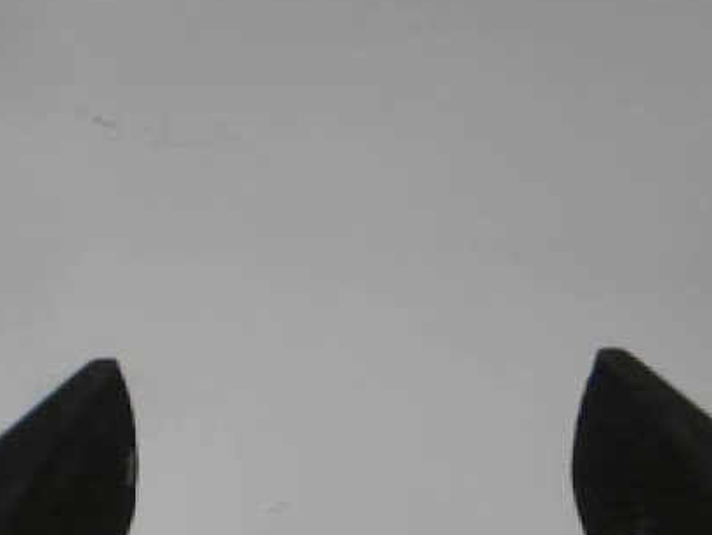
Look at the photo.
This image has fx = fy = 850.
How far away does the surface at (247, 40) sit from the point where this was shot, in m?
Around 0.481 m.
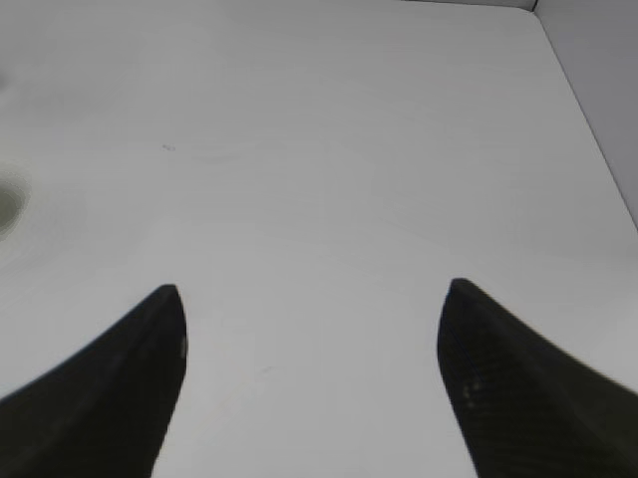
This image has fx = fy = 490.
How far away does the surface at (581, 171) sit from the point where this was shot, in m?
Around 0.448 m.
